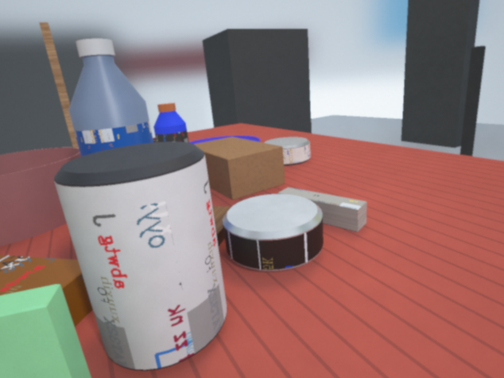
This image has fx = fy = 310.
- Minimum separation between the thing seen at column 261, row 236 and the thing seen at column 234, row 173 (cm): 8.7 centimeters
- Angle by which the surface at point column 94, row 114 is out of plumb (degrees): 0°
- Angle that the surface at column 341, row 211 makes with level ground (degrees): 90°
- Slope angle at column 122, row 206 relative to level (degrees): 90°
